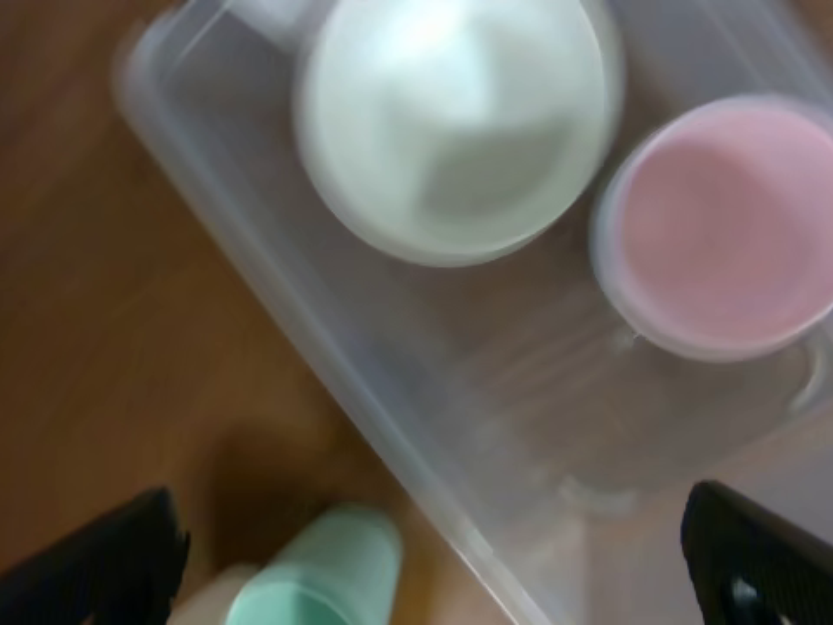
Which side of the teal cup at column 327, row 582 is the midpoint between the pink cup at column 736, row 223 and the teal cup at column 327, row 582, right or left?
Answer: right
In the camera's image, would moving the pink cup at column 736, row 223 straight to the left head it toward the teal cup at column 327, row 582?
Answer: yes
